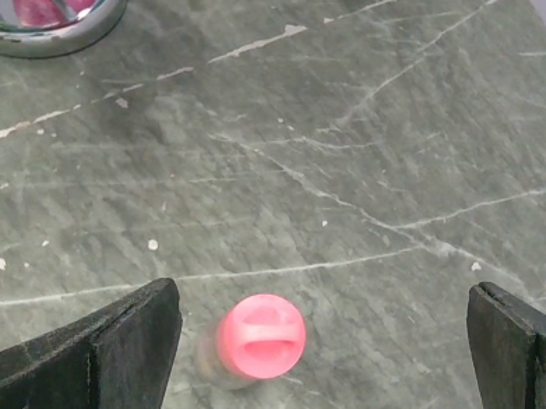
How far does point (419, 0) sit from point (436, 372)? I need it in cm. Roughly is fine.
36 centimeters
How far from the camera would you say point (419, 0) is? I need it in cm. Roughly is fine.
54 centimeters
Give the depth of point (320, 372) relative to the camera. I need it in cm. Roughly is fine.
40 centimeters
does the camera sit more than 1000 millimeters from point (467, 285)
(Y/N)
N
